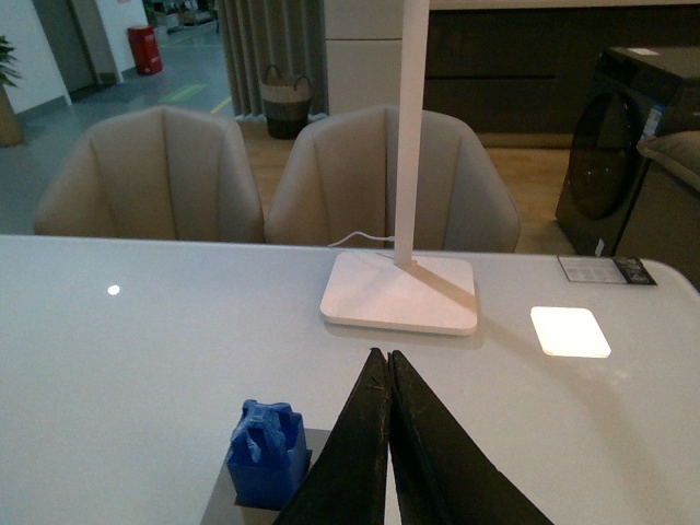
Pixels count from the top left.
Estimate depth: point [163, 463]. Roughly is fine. It's about 44 cm away.
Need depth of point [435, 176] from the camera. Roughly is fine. Approximately 90 cm.
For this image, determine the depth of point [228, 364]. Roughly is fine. Roughly 55 cm from the viewpoint.
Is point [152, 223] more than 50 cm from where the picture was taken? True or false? True
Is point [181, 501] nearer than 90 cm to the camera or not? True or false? True
